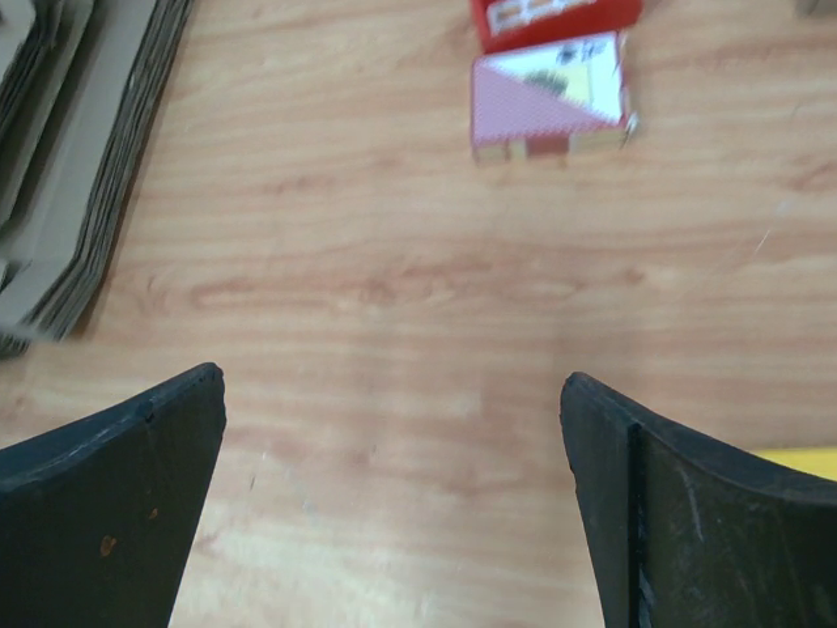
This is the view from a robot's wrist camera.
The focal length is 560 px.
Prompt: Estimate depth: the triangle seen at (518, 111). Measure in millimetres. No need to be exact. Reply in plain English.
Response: In camera coordinates, the triangle seen at (518, 111) has a depth of 335 millimeters.

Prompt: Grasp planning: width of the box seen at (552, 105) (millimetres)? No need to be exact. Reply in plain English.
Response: The estimated width of the box seen at (552, 105) is 89 millimeters.

